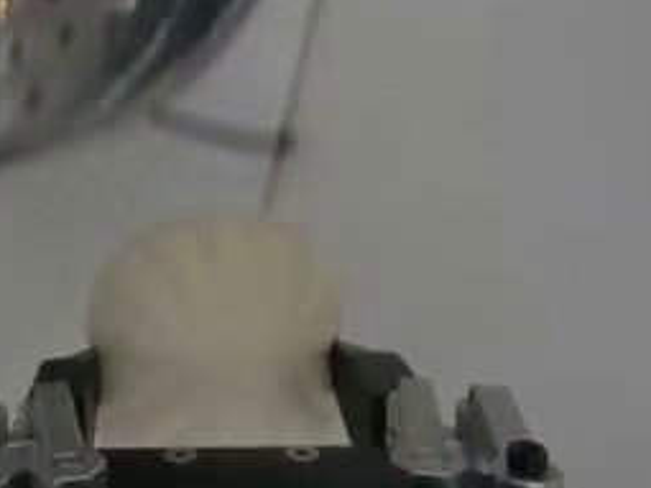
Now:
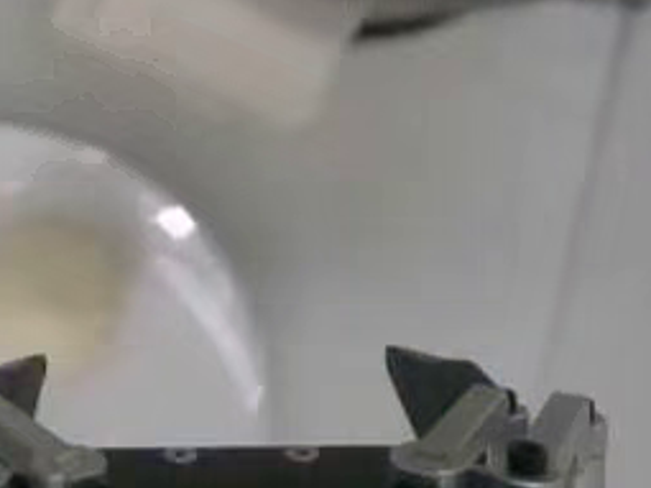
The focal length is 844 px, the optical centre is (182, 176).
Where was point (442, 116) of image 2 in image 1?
[84, 247]
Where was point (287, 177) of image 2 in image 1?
out of view
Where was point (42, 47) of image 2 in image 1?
out of view
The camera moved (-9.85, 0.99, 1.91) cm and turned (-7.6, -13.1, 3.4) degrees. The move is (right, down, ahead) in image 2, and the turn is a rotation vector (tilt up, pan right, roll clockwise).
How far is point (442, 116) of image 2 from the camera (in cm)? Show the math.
In image 1: (84, 247)
Lens distortion: small
Corrected for the turn = (84, 247) rotated by (7.6, 13.1, -3.4) degrees = (279, 134)
Parallax in x = 279 - 442 = -163 px
Pixels from centre = 279 - 182 = 97 px
Depth = (focal length * move right - pixels from centre * move ahead) / parallax = (844 * (-9.85) - 97 * 1.91) / (-163) = (-8313.4 - 185.27) / (-163) = -8498.67 / (-163) = 52.1 cm
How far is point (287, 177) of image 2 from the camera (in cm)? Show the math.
In image 1: out of view, so can't triangulate
Depth by eye: about 48.5 cm
